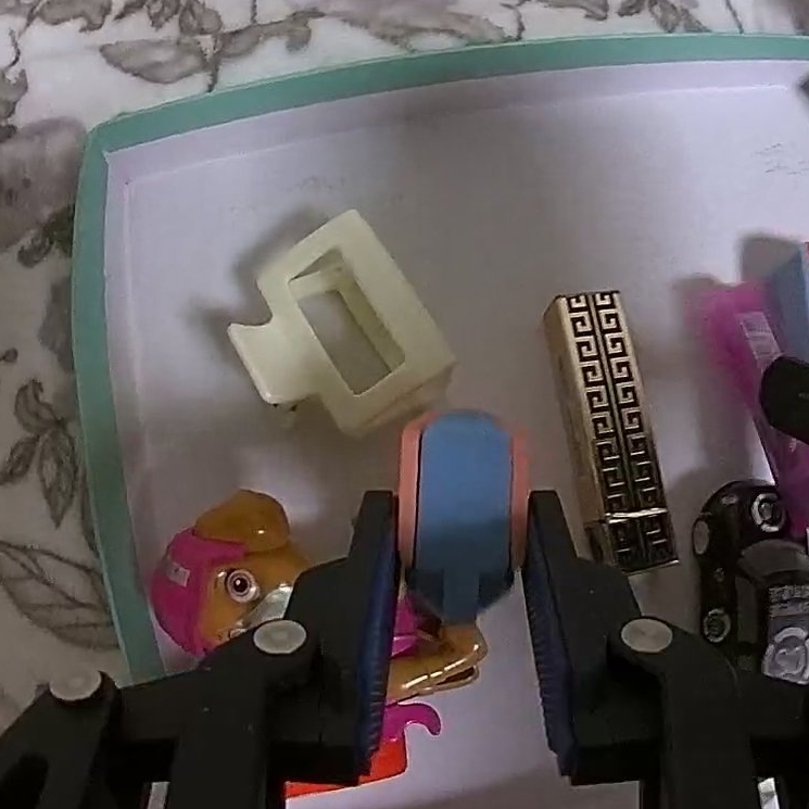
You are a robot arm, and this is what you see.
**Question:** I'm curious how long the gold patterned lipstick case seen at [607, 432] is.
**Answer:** Approx. 0.079 m.

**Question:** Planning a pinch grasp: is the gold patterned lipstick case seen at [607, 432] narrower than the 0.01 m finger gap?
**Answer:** No.

